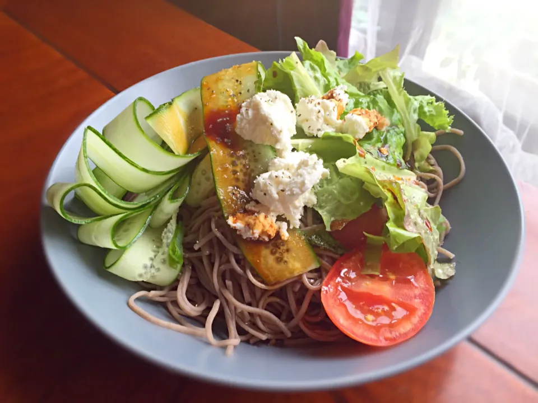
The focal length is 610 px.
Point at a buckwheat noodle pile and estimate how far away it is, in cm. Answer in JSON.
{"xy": [242, 289], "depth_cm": 32.5}
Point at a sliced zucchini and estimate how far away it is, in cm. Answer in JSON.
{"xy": [245, 170], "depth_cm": 32.4}
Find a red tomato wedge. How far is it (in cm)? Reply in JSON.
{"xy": [379, 298], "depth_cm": 30.0}
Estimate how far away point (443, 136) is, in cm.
37.8
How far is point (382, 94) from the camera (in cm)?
38.5
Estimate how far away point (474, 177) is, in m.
0.349
